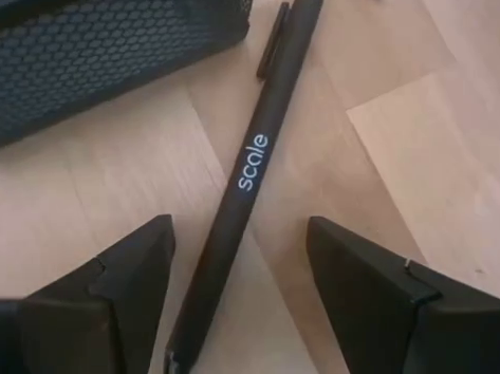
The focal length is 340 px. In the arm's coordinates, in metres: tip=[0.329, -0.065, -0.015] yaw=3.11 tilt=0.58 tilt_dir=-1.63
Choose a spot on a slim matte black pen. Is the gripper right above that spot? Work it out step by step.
Slim matte black pen: pixel (243, 184)
Going straight down, the gripper lands at: (241, 241)
Offset right in the image ≈ -0.001 m
Offset up in the image ≈ 0.016 m
Image right, in the arm's axes = (cos(yaw), sin(yaw)) = (cos(3.11), sin(3.11)) = (-1.000, 0.032)
Image up, in the arm's axes = (-sin(yaw), cos(yaw)) = (-0.032, -1.000)
Move = offset right × image right + offset up × image up = -0.001 × (-1.000, 0.032) + 0.016 × (-0.032, -1.000) = (0.000, -0.016) m
Target = tip + move = (0.329, -0.065) + (0.000, -0.016) = (0.329, -0.081) m
Distance to move = √(0.000² + (-0.016)²) = 0.016 m
Lined up (within 0.02 m)? 0.016 < 0.02, so yes
